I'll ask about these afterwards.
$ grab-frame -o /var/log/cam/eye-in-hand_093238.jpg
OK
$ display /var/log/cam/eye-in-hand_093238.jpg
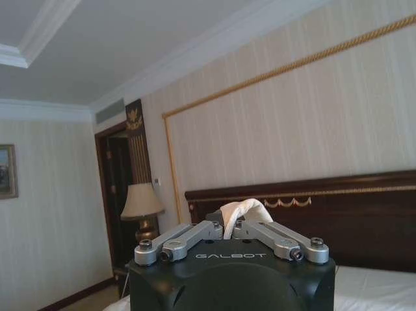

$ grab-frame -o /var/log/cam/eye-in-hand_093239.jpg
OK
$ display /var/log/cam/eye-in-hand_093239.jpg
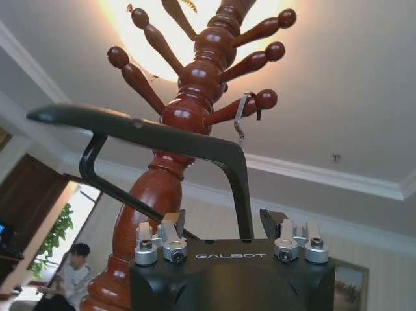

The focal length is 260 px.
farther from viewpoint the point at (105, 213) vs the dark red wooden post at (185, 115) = point at (105, 213)
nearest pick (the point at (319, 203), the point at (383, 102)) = point at (383, 102)
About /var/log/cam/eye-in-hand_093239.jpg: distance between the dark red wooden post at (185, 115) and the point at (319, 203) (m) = 3.18
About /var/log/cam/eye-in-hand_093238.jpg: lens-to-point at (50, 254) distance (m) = 3.02
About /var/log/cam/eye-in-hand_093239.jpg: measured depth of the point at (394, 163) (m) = 2.29
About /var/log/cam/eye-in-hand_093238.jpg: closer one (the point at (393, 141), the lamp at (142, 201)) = point at (393, 141)
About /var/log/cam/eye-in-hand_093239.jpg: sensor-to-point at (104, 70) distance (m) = 2.44
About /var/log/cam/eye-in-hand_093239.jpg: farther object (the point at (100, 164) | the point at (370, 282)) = point at (100, 164)
